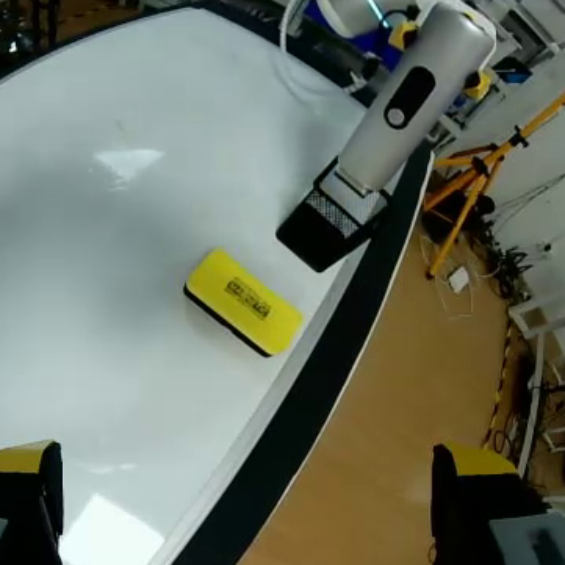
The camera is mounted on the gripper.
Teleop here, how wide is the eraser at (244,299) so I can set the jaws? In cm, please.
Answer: approximately 5.4cm
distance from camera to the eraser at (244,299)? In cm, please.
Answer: approximately 30.2cm
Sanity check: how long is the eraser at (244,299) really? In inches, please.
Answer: approximately 4.5in
